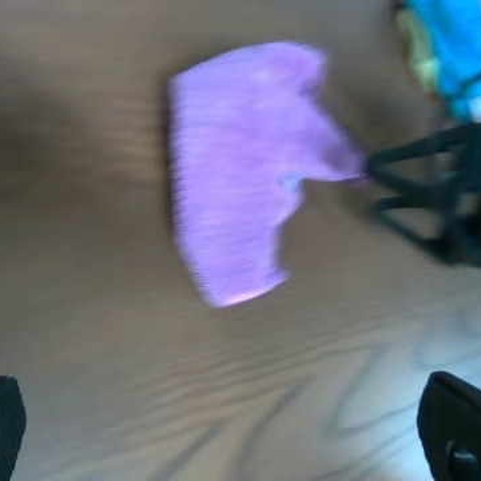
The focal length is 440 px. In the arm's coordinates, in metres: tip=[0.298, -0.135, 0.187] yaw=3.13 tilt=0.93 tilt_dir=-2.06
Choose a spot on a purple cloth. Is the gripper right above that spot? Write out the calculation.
Purple cloth: pixel (258, 140)
Going straight down, the gripper lands at: (35, 391)
Offset right in the image ≈ 0.137 m
Offset up in the image ≈ 0.193 m
Image right, in the arm's axes = (cos(yaw), sin(yaw)) = (cos(3.13), sin(3.13)) = (-1.000, 0.012)
Image up, in the arm's axes = (-sin(yaw), cos(yaw)) = (-0.012, -1.000)
Move = offset right × image right + offset up × image up = 0.137 × (-1.000, 0.012) + 0.193 × (-0.012, -1.000) = (-0.139, -0.191) m
Goal = tip + move = (0.298, -0.135) + (-0.139, -0.191) = (0.159, -0.326) m
Distance to move = √((-0.139)² + (-0.191)²) = 0.236 m
Lined up (within 0.02 m)? 0.236 ≥ 0.02, so no
